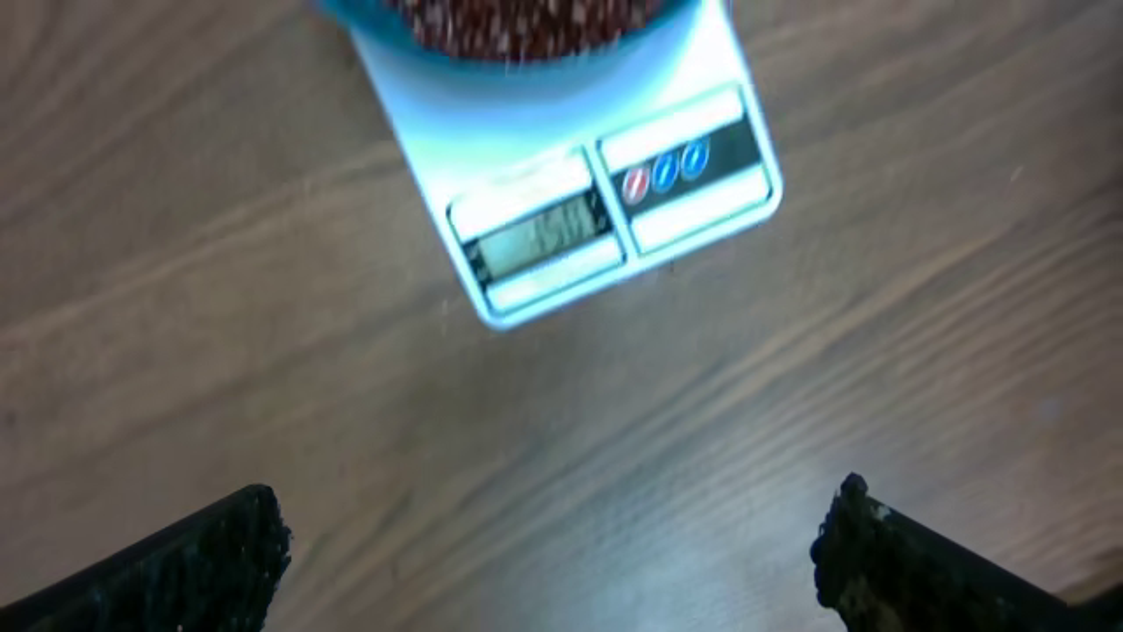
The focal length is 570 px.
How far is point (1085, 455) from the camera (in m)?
0.296
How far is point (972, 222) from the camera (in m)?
0.281
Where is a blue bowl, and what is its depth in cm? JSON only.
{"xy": [379, 27], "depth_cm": 19.6}
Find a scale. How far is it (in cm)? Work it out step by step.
Position in the image: (590, 160)
Endpoints: (420, 187), (740, 50)
Span in the image = sqrt((740 - 420)**2 + (187 - 50)**2) = 348 px
Actual span ~ 15.4 cm
Depth = focal length * actual span / span in the image = 570 * 15.4 / 348 = 25.2 cm
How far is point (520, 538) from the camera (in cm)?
29.9
